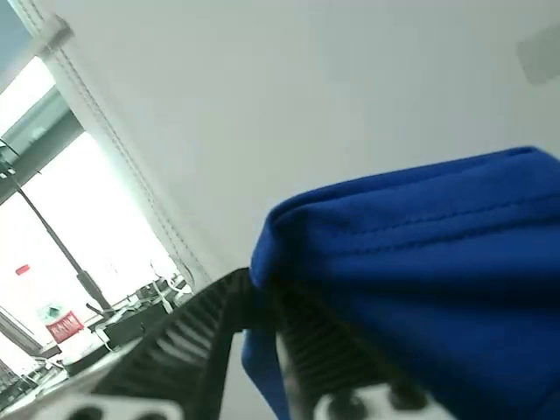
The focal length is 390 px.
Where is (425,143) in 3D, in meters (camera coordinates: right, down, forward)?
(0.213, -0.098, 0.572)

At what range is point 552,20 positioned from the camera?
1.637ft

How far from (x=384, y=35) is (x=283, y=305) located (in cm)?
54.2

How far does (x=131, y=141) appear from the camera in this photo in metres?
0.707

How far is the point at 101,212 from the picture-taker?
186.9 cm

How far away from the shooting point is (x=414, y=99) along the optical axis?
0.565m

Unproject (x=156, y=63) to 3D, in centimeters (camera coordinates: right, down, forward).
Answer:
(-20.6, -24.8, 66.6)

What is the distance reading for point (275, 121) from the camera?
630mm

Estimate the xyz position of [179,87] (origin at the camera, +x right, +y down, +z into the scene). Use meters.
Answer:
(-0.165, -0.207, 0.663)

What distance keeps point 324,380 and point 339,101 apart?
0.555 metres

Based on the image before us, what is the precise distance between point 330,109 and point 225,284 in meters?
0.518

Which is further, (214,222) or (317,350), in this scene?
(214,222)

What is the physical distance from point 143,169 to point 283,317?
2.164 ft

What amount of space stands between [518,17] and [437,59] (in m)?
0.107

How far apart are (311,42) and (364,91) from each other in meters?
0.109

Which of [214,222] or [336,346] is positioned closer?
[336,346]

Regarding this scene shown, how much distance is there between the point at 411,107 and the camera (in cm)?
56.8

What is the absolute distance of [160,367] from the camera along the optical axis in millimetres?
87

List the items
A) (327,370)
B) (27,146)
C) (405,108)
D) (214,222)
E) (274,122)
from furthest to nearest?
(27,146) → (214,222) → (274,122) → (405,108) → (327,370)

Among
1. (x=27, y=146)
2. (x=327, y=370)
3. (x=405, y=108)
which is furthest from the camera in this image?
(x=27, y=146)

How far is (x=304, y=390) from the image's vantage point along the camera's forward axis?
0.269ft

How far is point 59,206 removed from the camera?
6.388 ft

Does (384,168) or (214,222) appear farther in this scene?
(214,222)
